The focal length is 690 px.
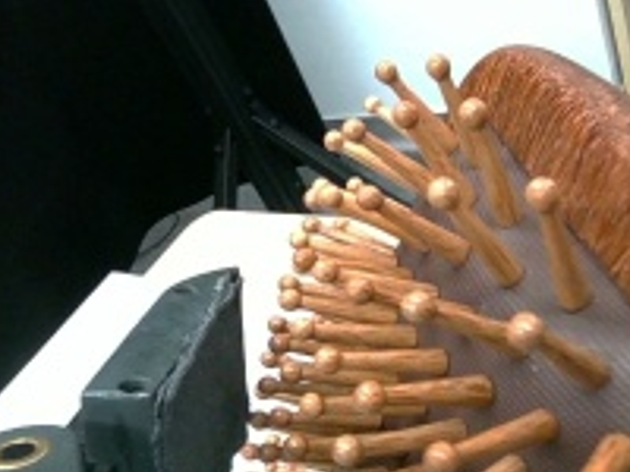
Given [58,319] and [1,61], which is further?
[58,319]

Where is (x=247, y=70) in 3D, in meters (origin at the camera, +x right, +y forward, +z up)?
(-0.137, 1.470, 0.344)

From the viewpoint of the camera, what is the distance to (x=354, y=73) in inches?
65.05

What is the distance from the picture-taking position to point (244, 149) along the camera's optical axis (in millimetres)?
1523

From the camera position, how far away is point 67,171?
1.44 metres

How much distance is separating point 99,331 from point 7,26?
1032mm

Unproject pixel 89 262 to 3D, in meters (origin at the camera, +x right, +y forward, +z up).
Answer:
(-0.477, 1.510, -0.059)

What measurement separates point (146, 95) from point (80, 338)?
111.9 centimetres

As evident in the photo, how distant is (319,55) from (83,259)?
717 mm

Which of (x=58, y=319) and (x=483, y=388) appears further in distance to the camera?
(x=58, y=319)

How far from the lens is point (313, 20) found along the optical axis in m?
1.61

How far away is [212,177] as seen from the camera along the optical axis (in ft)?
5.57

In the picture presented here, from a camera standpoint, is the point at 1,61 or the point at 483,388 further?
the point at 1,61

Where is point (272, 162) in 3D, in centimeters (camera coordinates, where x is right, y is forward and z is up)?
(-9.0, 153.9, 16.2)

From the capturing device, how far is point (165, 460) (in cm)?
7.5

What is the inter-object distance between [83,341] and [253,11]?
3.293ft

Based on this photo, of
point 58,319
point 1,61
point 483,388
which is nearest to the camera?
point 483,388

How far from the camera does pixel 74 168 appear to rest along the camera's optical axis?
1452 mm

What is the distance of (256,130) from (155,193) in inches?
11.30

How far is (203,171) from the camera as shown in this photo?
5.490ft

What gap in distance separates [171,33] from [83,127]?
0.27m

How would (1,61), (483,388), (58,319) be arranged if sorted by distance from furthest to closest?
(58,319) → (1,61) → (483,388)

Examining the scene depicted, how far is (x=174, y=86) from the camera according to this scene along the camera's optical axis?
1.56 metres
